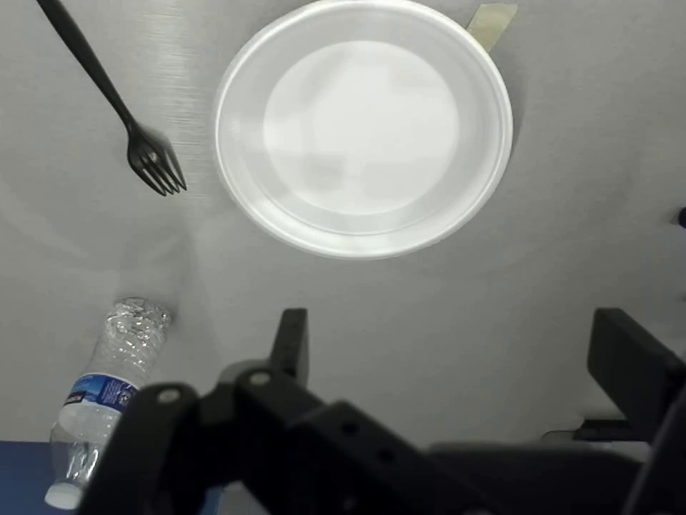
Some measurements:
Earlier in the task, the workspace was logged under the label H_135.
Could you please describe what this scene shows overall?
A white plate, a black fork and a clear plastic bottle with a blue and white label are spread out on a grey surface. A small pale yellow strip sticks out beside the plate, and dark gripper parts appear along the bottom and right of the view.

Determine whether the surface at (x=261, y=348) or the black fork @ (x=121, y=107) is closer to the camera.
the black fork @ (x=121, y=107)

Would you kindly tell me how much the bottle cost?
Sorry, the photo can't show that.

How far are the surface at (x=279, y=207) and the black fork @ (x=121, y=107) from each other?
5.6 inches

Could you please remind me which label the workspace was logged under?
H_135

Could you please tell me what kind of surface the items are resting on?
A smooth grey surface

Quick one: depth of the surface at (x=279, y=207)?
17.6 inches

